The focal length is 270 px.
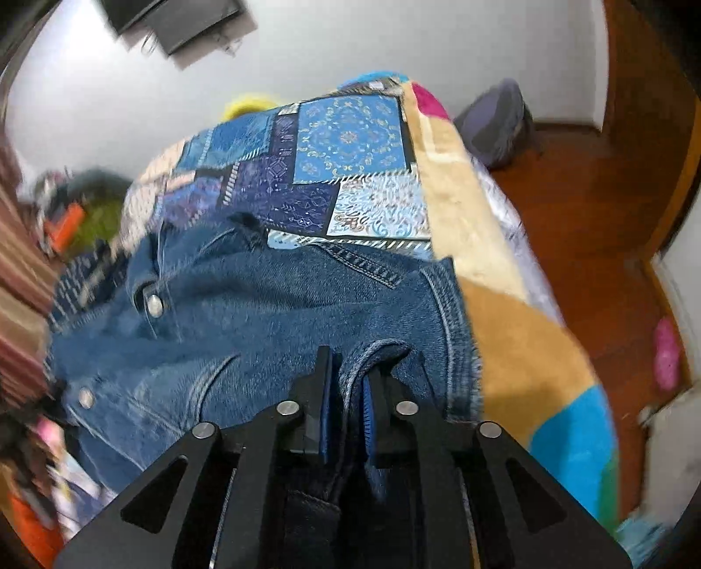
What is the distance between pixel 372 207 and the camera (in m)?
0.345

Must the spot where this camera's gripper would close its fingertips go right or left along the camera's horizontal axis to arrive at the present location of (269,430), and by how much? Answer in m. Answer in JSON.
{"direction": "left", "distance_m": 0.021}

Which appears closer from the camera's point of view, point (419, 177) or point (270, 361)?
point (270, 361)

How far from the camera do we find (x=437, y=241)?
29.7 centimetres

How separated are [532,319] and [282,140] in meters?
0.474

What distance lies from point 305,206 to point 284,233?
0.247ft

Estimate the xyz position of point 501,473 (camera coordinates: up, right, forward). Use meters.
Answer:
(-0.045, 0.039, 0.045)

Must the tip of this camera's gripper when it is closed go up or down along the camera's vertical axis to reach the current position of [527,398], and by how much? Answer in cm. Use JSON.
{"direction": "down", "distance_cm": 3.0}

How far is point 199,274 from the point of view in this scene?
0.176 meters

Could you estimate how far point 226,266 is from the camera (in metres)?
0.172

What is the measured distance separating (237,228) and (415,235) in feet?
0.675

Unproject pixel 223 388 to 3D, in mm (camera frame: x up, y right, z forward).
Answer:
(-45, -53, 109)

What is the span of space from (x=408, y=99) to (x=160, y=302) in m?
0.531

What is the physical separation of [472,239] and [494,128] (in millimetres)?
949

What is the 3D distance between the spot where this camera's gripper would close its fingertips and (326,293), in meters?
0.044

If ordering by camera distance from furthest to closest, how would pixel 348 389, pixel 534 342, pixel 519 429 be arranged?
pixel 534 342 > pixel 519 429 > pixel 348 389

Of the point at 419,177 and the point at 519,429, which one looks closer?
the point at 519,429

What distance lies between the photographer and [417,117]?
42.0 centimetres

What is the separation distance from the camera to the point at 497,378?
0.139 metres

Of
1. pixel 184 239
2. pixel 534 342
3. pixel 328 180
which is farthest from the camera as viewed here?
pixel 328 180

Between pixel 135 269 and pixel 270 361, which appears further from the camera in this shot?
pixel 135 269

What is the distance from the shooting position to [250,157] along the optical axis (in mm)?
444

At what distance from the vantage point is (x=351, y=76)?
0.930m

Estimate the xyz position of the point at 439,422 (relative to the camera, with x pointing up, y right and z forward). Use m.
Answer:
(-0.038, 0.028, 0.066)

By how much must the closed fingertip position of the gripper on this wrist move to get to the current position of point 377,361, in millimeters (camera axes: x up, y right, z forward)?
(10, 12, -31)

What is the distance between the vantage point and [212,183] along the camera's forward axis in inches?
17.36

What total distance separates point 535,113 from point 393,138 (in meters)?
1.374
